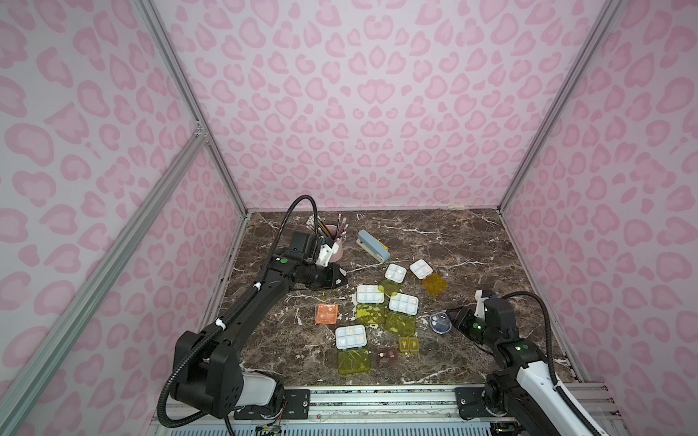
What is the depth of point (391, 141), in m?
1.026
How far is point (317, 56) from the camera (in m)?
0.814
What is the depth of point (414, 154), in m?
1.069
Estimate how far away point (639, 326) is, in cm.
68.8
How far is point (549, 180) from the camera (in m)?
0.985
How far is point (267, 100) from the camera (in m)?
0.905
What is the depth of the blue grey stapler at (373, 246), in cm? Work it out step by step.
Endpoints: (358, 233), (388, 259)
Physical size ≈ 15.5 cm
Size in pixels = √((388 − 358)² + (259 − 233)²) = 40 px
Focal length ≈ 270 px
Depth = focal length × physical size ÷ size in pixels = 270 × 15.5 ÷ 40 = 104.6 cm
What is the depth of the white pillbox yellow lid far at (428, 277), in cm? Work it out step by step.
Endpoints: (413, 262), (443, 292)
Physical size ≈ 15.3 cm
Size in pixels = √((443 − 413)² + (292 − 262)²) = 42 px
Depth = focal length × physical size ÷ size in pixels = 270 × 15.3 ÷ 42 = 98.4 cm
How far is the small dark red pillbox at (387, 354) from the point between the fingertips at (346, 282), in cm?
26.4
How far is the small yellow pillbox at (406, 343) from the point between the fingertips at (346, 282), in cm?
27.0
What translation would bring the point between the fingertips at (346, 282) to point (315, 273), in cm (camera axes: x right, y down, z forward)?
-7.5, -4.3, -11.5
